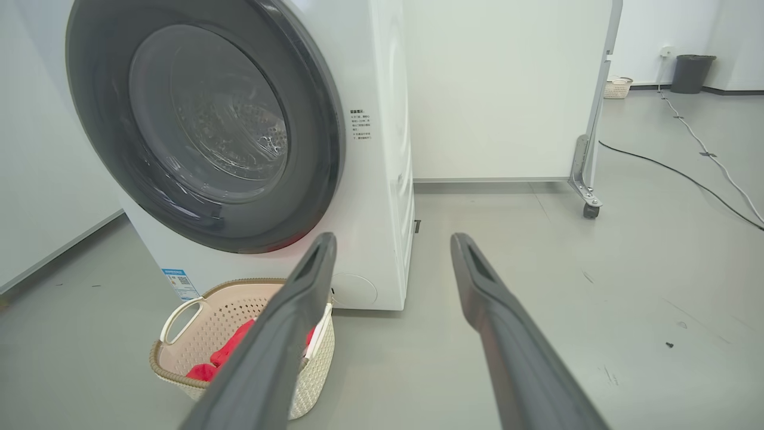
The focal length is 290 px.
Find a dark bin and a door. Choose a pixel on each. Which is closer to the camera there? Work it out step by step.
Dark bin: at (693, 72), depth ≈ 213.2 cm
Door: at (205, 125), depth ≈ 51.7 cm
Depths: 51.7 < 213.2
Closer to the camera: door
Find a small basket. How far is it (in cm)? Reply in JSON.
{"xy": [617, 88], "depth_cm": 228.8}
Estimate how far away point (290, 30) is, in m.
0.351
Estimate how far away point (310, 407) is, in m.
0.516
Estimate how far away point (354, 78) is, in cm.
40.8
